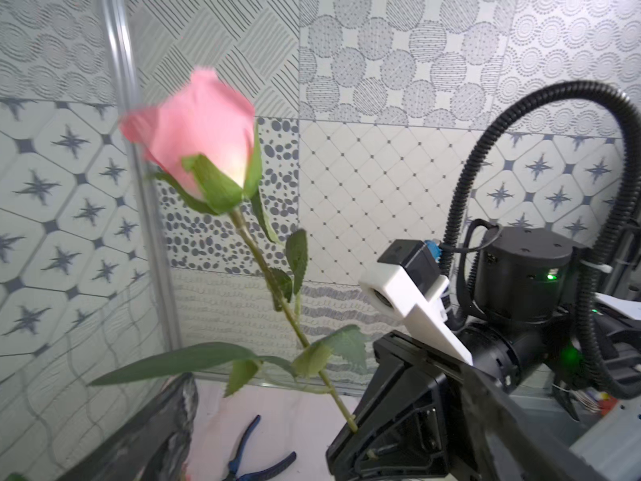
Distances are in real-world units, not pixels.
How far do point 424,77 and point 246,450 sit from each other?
2.480 ft

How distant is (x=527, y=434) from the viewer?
0.07 meters

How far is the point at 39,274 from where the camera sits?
0.42 m

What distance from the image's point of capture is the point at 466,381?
0.09 metres

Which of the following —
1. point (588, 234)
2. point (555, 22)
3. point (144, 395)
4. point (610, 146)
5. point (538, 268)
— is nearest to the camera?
point (538, 268)

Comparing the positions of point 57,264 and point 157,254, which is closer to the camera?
point 57,264

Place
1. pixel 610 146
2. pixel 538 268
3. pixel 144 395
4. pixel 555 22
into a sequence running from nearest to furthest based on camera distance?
1. pixel 538 268
2. pixel 555 22
3. pixel 610 146
4. pixel 144 395

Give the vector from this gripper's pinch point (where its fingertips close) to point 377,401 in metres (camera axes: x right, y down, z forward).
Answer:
(0.036, 0.056, 0.092)

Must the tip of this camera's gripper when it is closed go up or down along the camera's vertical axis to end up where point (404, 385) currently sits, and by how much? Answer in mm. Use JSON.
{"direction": "down", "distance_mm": 44}

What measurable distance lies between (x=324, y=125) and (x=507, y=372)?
45.4 cm

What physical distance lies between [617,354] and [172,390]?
1.030 feet

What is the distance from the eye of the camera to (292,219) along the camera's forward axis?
1.959ft

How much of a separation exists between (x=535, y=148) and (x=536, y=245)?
0.40m

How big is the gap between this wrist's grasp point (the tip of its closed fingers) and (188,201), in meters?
0.09

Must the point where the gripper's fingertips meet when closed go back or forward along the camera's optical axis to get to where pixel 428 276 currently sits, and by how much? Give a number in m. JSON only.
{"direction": "forward", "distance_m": 0.083}

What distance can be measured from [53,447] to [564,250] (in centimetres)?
74.3

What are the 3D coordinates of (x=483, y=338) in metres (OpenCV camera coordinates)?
(0.132, 0.074, 0.215)

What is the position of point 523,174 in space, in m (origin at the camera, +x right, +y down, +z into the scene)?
(0.396, -0.121, 0.507)

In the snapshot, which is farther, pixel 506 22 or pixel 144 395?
pixel 144 395

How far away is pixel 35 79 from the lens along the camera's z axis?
1.285 feet

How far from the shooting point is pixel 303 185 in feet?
1.85

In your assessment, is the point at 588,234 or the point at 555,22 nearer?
the point at 555,22

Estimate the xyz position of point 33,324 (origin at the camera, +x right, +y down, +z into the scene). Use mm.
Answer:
(-426, 117, 420)

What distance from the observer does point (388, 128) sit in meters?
0.50

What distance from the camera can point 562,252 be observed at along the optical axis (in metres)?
0.19

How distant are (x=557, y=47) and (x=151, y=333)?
3.257 feet

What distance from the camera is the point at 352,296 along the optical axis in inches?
25.72
